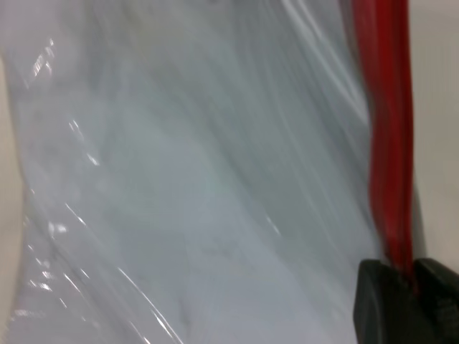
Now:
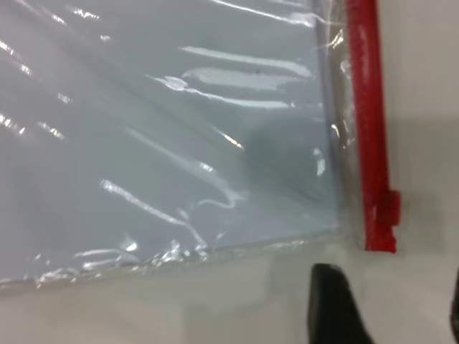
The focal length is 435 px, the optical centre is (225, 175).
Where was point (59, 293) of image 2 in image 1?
out of view
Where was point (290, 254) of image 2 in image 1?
out of view
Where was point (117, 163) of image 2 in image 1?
out of view
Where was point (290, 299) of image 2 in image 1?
out of view
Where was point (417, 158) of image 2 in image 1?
out of view
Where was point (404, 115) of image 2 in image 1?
out of view
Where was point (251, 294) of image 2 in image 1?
out of view
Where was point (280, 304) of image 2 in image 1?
out of view
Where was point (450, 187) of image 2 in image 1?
out of view
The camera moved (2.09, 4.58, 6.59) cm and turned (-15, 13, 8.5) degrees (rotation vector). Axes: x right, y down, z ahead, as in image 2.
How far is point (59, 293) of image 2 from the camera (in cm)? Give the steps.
In image 1: out of view, so can't triangulate
Depth by eye: about 16.8 cm
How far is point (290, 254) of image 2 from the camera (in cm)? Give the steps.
In image 1: out of view, so can't triangulate
Depth by eye: about 16.5 cm
